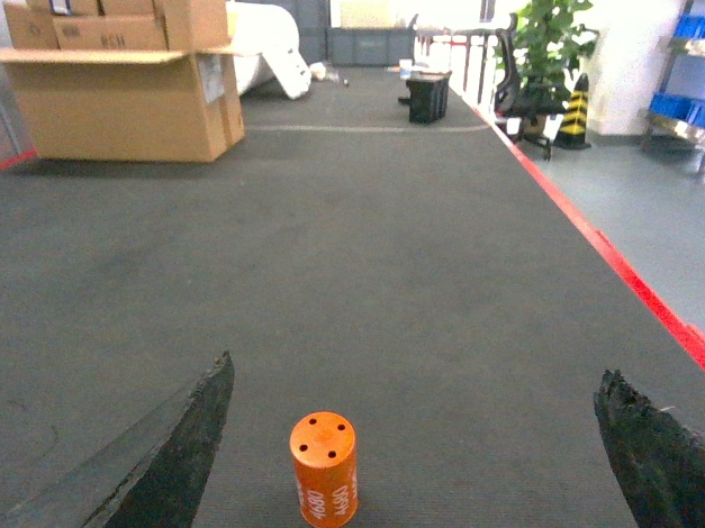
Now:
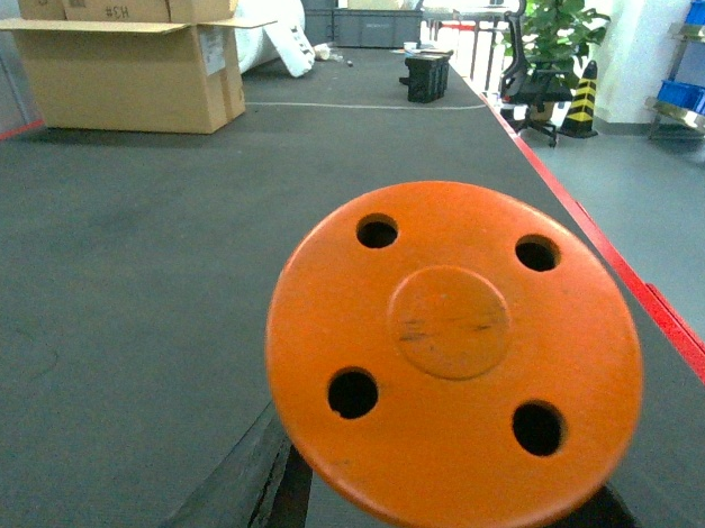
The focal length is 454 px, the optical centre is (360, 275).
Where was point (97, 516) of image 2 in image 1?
out of view
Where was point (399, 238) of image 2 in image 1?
moved
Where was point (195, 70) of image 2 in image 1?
[194, 98]
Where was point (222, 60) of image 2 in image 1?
[221, 87]
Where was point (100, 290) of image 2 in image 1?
[102, 349]
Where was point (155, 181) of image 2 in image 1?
[156, 217]
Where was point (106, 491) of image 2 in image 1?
out of view
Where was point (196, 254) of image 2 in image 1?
[204, 302]
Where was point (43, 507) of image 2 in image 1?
out of view
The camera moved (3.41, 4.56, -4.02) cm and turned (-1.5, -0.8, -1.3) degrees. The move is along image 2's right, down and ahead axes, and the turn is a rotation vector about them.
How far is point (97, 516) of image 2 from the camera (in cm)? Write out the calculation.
Match in image 1: out of view, so can't triangulate
Estimated depth ≈ 32.6 cm
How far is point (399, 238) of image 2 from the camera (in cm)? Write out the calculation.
Match in image 1: it moved, so can't triangulate
Estimated depth ≈ 7.7 cm
